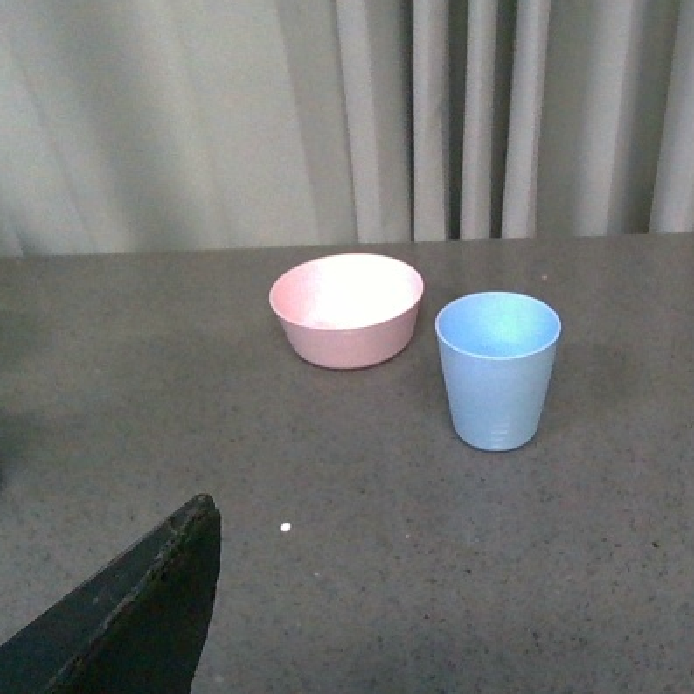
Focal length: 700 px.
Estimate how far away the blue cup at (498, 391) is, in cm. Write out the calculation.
Physical size ≈ 10.2 cm
Edges: (498, 292), (498, 450)
Apparent size = 450 - 292 = 158 px
Depth = focal length * physical size / apparent size = 700 * 10.2 / 158 = 45.2 cm
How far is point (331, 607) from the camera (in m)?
0.353
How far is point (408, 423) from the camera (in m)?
0.474
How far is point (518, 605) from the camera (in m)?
0.352
